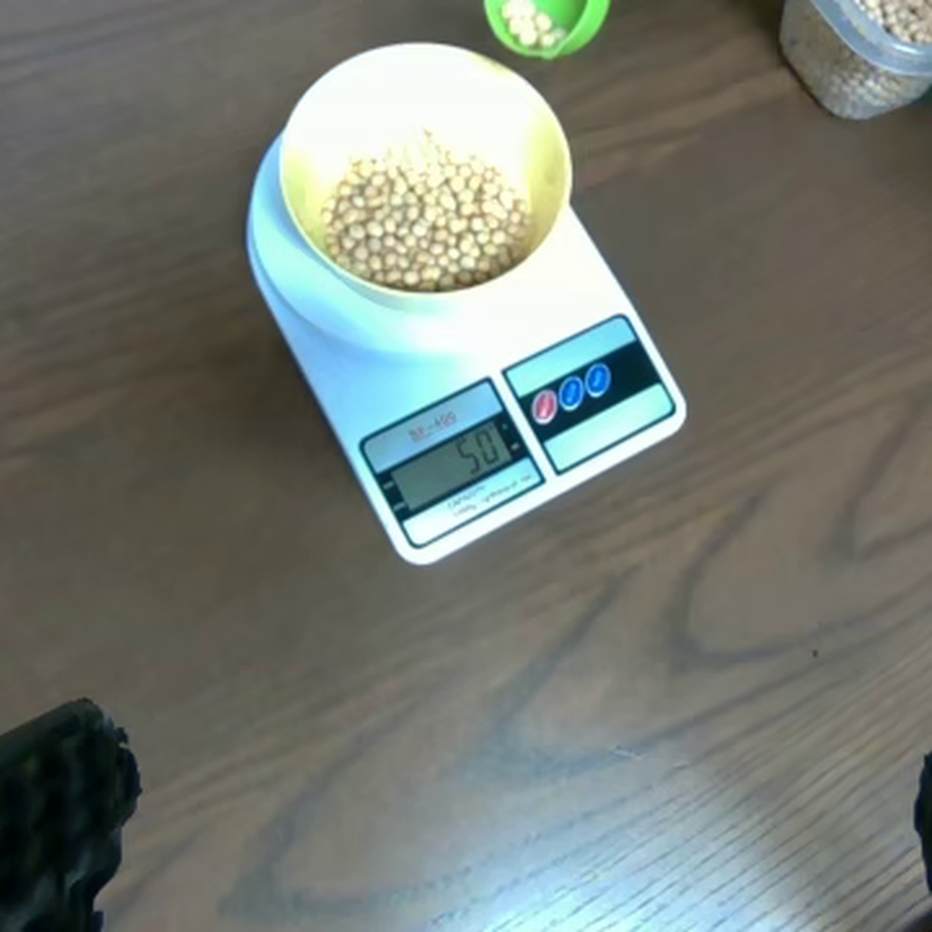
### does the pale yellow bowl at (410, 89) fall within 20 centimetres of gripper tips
no

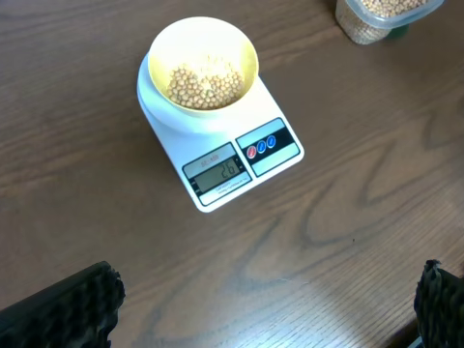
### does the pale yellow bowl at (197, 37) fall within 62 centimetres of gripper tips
yes

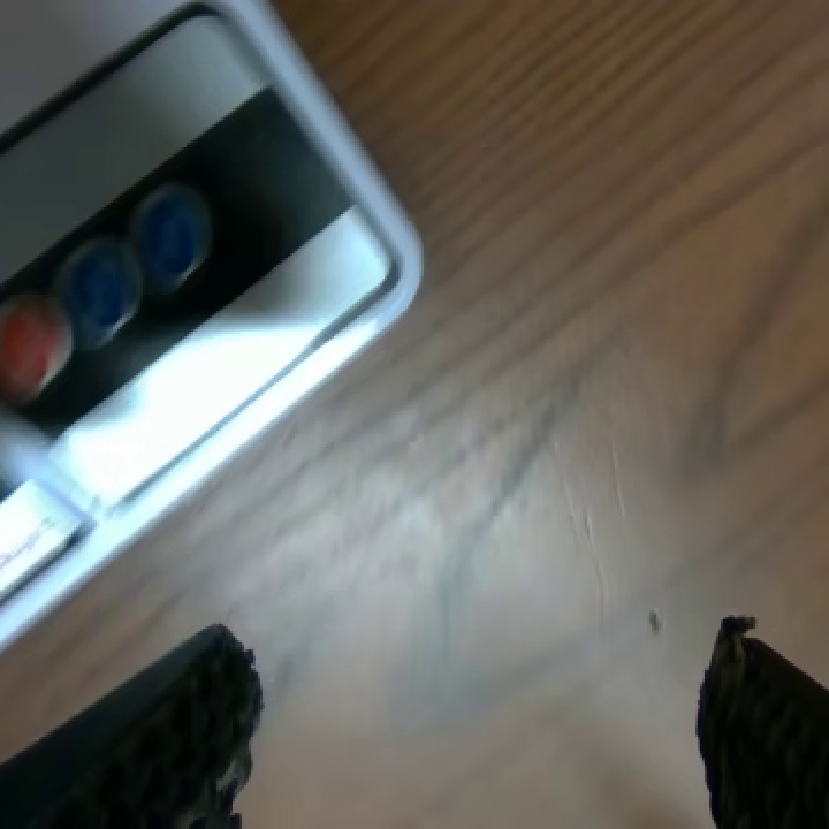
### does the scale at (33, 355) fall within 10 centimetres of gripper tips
yes

